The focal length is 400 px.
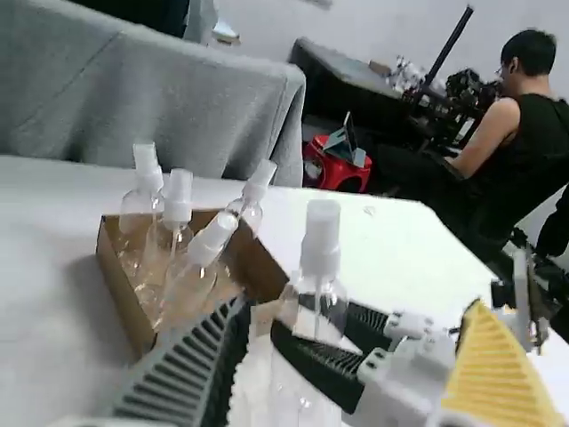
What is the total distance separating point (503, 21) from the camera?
83.33 inches

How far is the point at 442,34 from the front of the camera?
2.134 m

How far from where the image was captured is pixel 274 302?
1.303 ft

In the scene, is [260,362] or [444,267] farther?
[444,267]

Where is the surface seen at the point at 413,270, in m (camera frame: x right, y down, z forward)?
(0.204, 0.089, 0.640)

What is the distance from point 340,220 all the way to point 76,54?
1.473 ft

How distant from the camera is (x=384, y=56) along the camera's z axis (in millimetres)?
2102

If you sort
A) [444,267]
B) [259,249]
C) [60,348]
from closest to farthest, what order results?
1. [60,348]
2. [259,249]
3. [444,267]

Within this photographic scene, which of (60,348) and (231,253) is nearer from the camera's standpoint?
(60,348)

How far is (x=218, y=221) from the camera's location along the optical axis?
291 millimetres

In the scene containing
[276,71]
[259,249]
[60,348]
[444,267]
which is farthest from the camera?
[444,267]

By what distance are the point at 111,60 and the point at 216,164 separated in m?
0.198

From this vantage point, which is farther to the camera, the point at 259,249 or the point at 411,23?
the point at 411,23

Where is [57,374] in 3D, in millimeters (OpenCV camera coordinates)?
(-177, 124, 312)

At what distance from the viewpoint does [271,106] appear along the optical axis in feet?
1.877

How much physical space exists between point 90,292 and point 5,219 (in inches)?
5.25

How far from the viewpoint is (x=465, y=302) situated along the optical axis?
2.025 feet

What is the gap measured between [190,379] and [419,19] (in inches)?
91.53

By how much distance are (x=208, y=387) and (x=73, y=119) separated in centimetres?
47.7

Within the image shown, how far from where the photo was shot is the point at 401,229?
0.750m

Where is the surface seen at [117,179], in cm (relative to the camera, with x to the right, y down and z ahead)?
(-23.2, -4.9, 55.6)

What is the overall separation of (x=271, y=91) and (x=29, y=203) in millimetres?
329

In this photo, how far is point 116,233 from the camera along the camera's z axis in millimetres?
414
